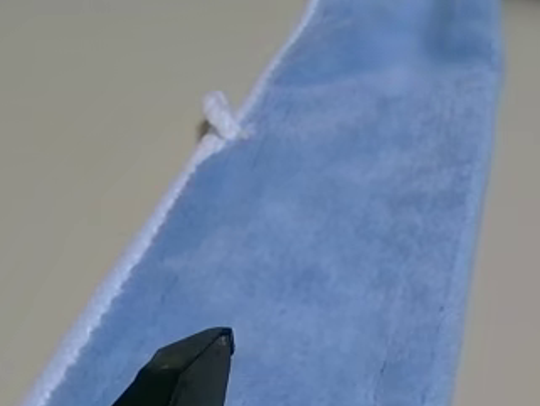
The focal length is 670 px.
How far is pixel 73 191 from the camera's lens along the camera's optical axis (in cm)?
28.1

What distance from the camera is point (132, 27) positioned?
38.9 centimetres

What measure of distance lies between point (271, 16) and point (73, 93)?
120 mm

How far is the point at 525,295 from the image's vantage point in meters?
0.22

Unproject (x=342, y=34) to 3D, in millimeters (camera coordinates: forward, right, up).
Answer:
(346, 37, 84)

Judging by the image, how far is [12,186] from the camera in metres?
0.29

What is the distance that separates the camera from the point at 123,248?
0.25 metres

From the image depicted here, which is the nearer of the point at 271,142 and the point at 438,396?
the point at 438,396

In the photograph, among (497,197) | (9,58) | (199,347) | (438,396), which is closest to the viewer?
(199,347)

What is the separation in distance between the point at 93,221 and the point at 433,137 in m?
0.14

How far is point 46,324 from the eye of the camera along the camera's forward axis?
22.8 centimetres

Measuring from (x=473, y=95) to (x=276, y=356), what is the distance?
166mm

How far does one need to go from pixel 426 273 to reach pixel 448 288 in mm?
10

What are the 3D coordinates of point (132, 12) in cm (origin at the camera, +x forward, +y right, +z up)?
(40.3, -7.6, 10.5)

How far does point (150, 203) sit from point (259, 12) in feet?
0.55

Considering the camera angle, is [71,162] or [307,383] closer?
[307,383]

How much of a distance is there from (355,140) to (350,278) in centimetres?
7.6

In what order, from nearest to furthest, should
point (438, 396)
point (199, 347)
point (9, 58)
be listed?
point (199, 347)
point (438, 396)
point (9, 58)

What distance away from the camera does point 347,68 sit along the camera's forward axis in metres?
0.32

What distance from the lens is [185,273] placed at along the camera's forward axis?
0.23m

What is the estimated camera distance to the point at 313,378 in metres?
0.20

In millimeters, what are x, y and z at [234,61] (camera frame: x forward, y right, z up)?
(353, -17, 70)
